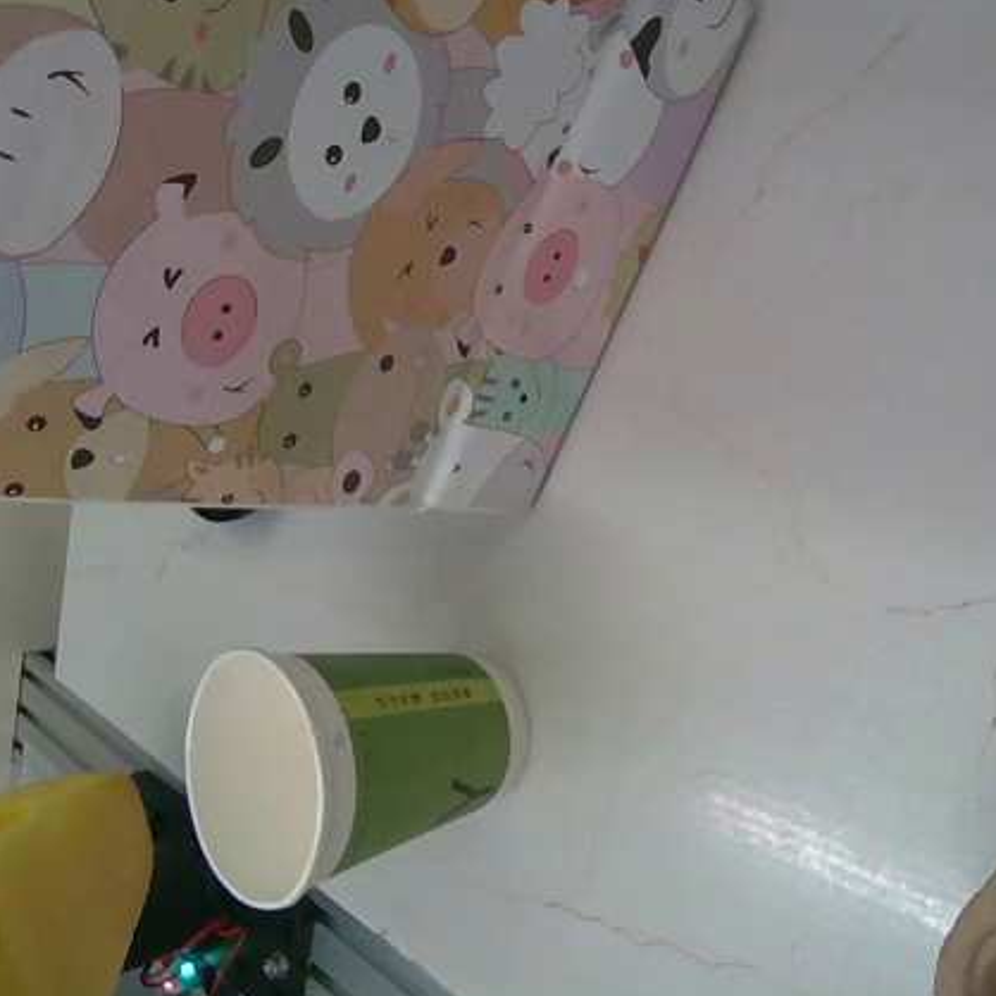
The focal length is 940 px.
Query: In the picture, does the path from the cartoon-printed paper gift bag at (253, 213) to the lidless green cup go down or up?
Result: Down.
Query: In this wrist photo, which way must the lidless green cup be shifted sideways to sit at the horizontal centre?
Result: Right.
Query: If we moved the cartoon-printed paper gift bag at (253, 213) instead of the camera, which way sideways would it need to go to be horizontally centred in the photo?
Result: Right.
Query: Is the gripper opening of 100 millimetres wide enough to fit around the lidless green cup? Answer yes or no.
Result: Yes.
